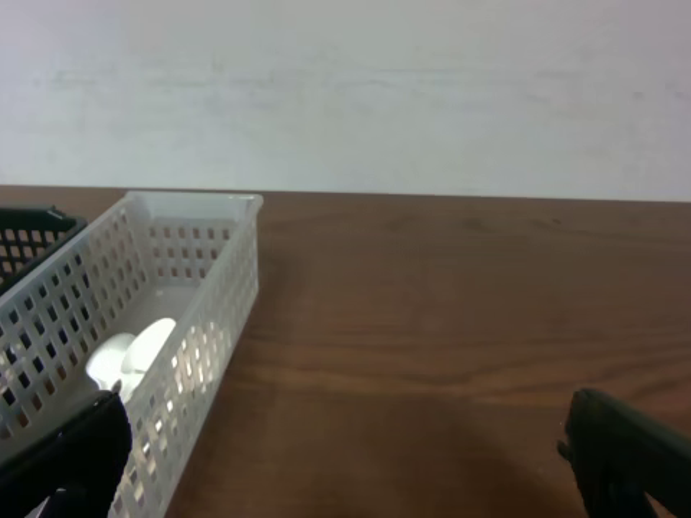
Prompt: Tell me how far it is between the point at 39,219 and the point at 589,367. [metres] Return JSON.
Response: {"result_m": 0.440}

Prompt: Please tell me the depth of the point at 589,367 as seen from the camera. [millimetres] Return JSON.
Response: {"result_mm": 337}

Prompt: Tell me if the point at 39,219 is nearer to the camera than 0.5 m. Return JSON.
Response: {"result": true}

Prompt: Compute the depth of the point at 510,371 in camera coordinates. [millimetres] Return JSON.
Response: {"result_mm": 335}

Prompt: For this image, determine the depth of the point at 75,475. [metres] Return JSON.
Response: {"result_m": 0.079}

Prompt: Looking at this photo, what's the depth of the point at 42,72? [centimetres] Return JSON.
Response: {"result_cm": 56.9}

